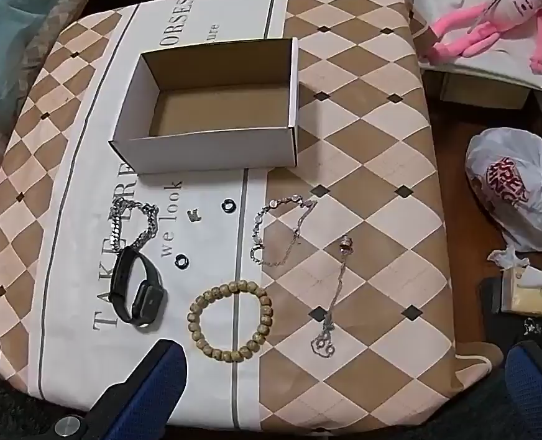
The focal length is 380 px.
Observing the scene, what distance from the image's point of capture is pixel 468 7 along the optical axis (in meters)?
0.806

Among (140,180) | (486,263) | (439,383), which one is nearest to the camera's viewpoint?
(439,383)

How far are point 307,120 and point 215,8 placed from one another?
0.851 feet

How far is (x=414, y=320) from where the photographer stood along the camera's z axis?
319 mm

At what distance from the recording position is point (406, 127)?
39.2 centimetres

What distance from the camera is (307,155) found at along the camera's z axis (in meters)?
0.393

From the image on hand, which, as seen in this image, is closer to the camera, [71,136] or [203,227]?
[203,227]

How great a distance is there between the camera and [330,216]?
0.366 meters

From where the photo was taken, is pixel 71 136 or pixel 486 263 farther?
pixel 486 263

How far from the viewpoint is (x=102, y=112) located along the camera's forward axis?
45.4 cm

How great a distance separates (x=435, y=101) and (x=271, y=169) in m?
0.726

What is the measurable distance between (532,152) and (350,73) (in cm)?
52.6

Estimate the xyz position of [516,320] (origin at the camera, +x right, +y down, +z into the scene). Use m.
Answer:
(0.513, 0.215, 0.672)

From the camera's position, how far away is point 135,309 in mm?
326

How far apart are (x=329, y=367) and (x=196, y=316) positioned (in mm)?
129

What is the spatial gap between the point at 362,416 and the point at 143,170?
325 mm

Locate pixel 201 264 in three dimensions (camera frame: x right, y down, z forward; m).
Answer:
(-0.068, 0.042, 0.365)

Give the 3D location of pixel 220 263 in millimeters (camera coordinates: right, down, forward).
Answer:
(-48, 41, 363)

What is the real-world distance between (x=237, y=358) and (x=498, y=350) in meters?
0.302

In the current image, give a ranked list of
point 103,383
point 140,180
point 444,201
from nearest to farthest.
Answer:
point 103,383 < point 140,180 < point 444,201

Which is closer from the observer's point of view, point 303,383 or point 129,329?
point 303,383

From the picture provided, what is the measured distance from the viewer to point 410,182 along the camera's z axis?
36.8 centimetres

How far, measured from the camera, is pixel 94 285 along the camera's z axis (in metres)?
0.370
